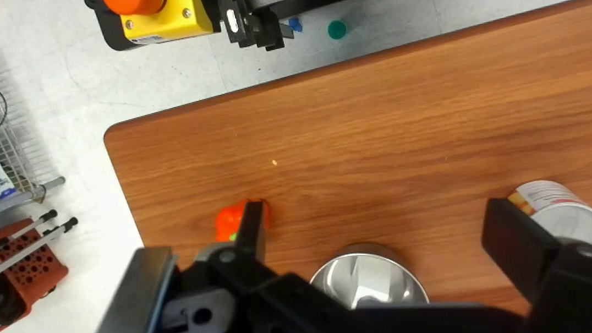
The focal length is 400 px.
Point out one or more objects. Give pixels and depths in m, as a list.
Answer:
- pot (334, 276): 0.426 m

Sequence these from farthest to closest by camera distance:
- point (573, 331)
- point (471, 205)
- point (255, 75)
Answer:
point (255, 75) → point (471, 205) → point (573, 331)

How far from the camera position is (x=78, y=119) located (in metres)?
1.385

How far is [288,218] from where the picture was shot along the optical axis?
17.01 inches

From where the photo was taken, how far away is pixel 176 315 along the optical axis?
0.358 feet

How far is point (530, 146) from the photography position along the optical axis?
0.356m

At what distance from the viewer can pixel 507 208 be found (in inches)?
5.68

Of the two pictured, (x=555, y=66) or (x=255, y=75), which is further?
(x=255, y=75)

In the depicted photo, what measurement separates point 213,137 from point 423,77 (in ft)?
0.709

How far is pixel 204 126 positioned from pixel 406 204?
221 millimetres

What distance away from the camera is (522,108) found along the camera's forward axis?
0.349 metres

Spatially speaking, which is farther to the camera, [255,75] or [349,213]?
[255,75]

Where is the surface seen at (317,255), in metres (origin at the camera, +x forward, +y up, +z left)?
(0.437, -0.096, -0.023)

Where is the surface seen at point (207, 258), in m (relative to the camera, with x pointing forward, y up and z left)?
(0.113, -0.026, 0.025)

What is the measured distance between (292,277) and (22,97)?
1620 mm

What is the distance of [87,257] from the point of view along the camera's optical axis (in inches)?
61.51

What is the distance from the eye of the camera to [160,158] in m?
0.447

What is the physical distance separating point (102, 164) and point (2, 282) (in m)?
0.498
